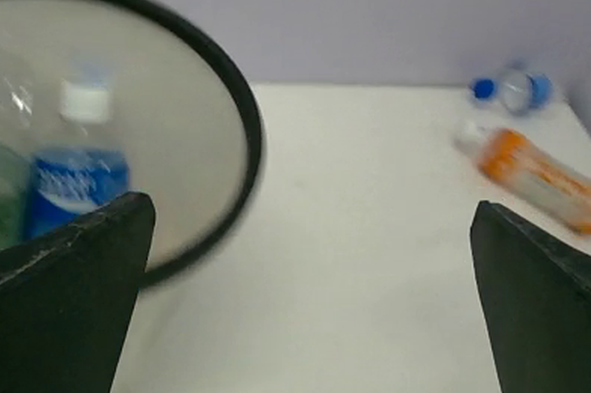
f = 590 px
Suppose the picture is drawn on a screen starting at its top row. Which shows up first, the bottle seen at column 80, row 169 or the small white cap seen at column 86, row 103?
the small white cap
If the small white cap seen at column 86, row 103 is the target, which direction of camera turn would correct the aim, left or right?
left
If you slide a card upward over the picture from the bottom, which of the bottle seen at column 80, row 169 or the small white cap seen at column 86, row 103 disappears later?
the small white cap
